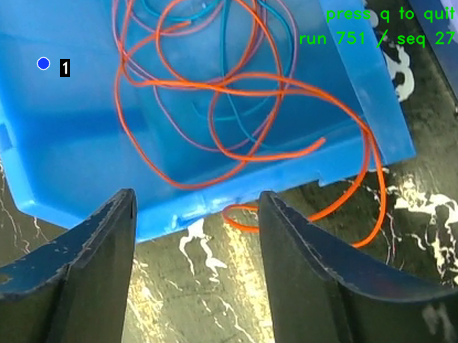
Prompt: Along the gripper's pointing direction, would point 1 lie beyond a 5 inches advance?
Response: no

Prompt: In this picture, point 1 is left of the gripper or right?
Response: left

